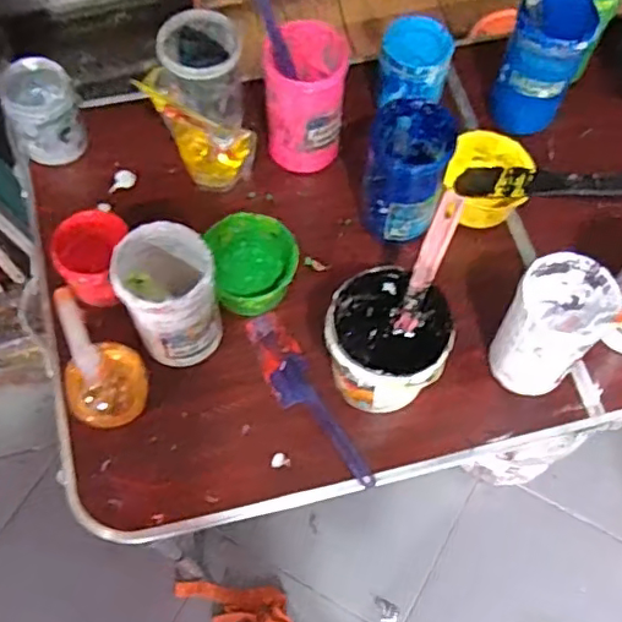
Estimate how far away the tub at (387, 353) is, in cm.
74.5
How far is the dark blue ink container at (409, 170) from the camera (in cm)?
80.9
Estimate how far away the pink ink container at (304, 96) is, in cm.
86.1
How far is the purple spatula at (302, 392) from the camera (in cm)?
79.2
